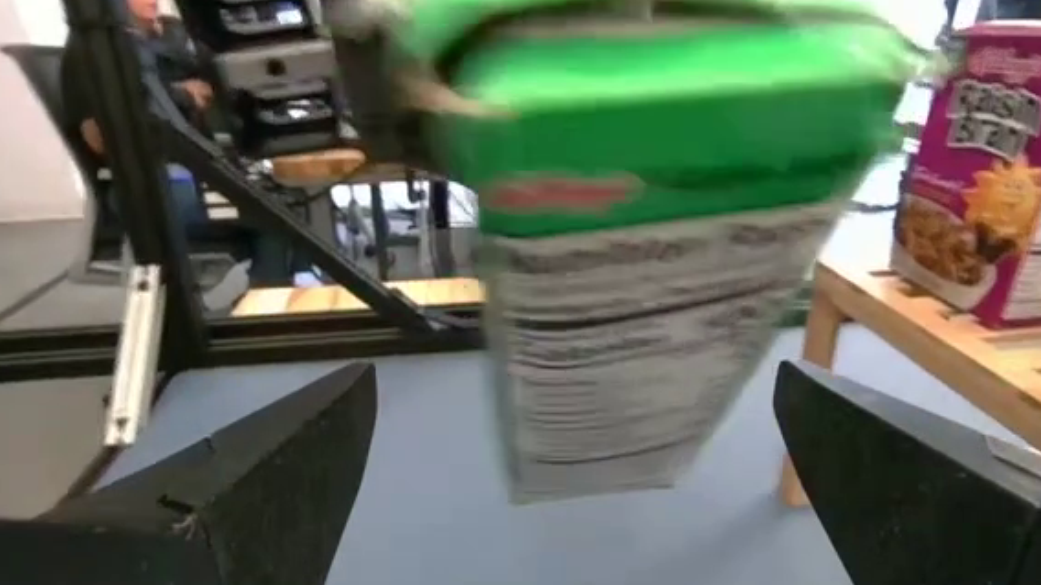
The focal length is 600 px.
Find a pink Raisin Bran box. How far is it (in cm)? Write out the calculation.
Position in the image: (1007, 215)
Opposite edges: (993, 326), (1033, 22)
Size in the image = sqrt((1033 - 993)**2 + (326 - 22)**2) = 307 px
Actual size ~ 12.6 cm
Distance = focal length * actual size / size in the image = 600 * 12.6 / 307 = 24.6 cm
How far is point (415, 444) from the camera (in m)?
0.459
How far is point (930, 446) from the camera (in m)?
0.072
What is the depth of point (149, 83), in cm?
46.9
